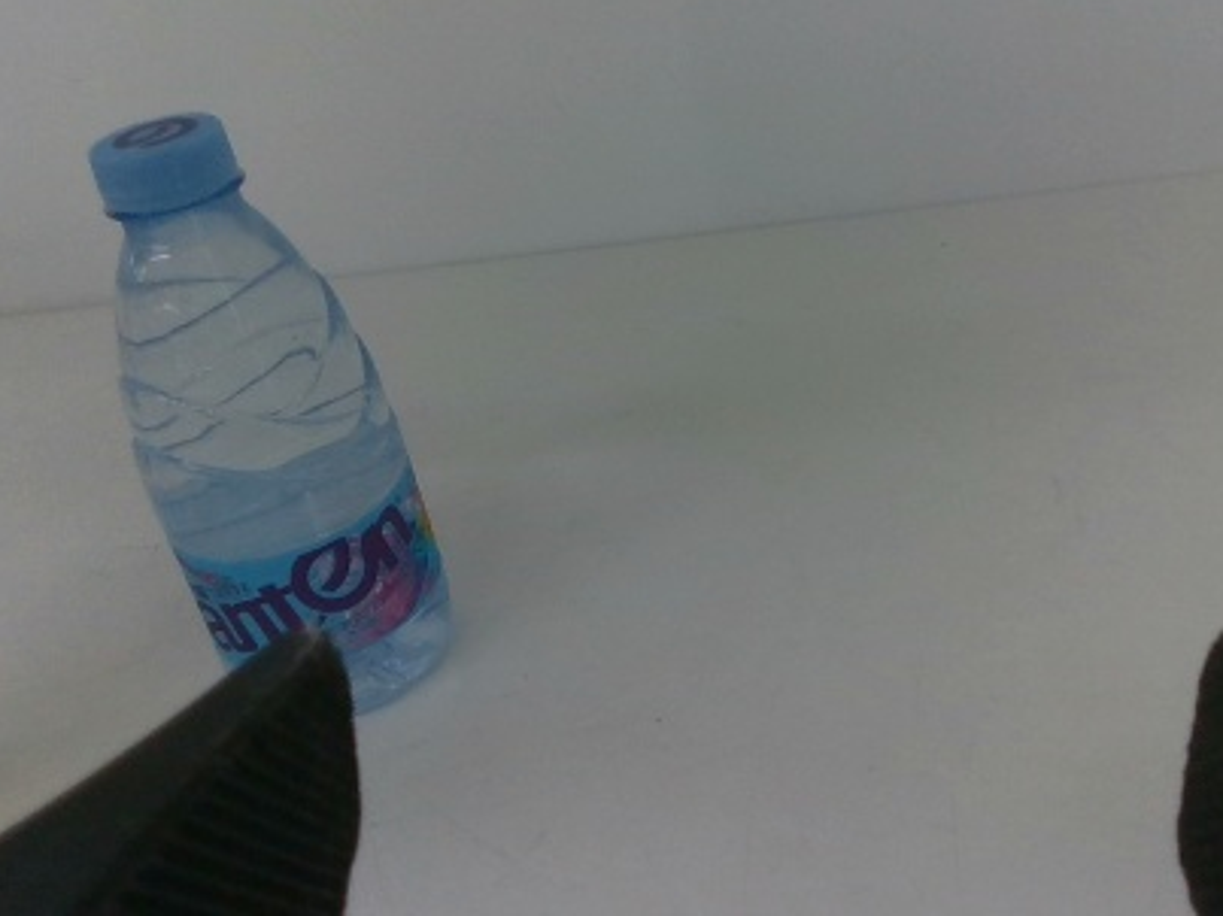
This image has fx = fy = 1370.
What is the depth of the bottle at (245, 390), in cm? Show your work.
Physical size: about 16.5 cm
Edge pixels: (142, 125), (369, 707)
Size in pixels = sqrt((369 - 142)^2 + (707 - 125)^2) = 625 px
Distance from the camera = focal length * physical size / size in pixels = 1370 * 16.5 / 625 = 36.2 cm
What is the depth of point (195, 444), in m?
0.339
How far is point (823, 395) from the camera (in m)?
0.499
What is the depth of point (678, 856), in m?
0.320
